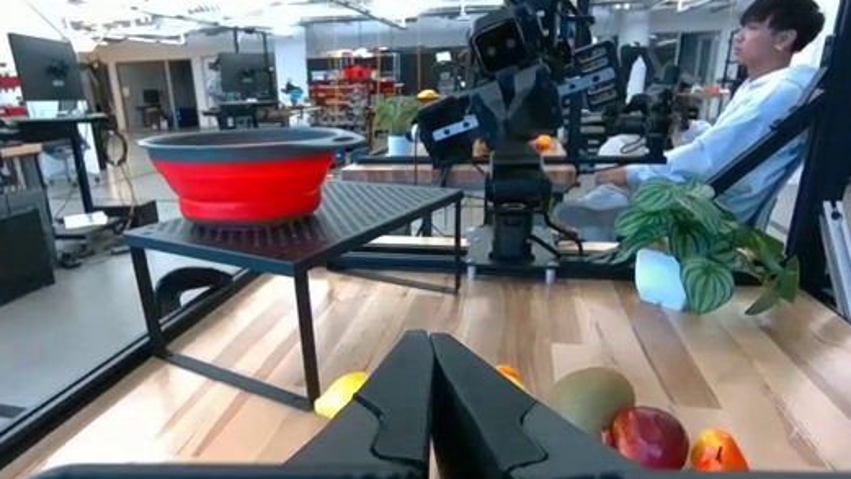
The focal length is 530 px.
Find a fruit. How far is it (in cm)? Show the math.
Location: (592, 394)
Edges: (571, 373), (612, 419)
Span in pixels = sqrt((612 - 571)^2 + (419 - 373)^2) = 62 px
Physical span ≈ 4.4 cm
Distance from the camera = focal length * physical span / span in pixels = 530 * 4.4 / 62 = 37.6 cm
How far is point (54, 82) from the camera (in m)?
3.65
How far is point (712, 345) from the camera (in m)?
0.55
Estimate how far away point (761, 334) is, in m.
0.57
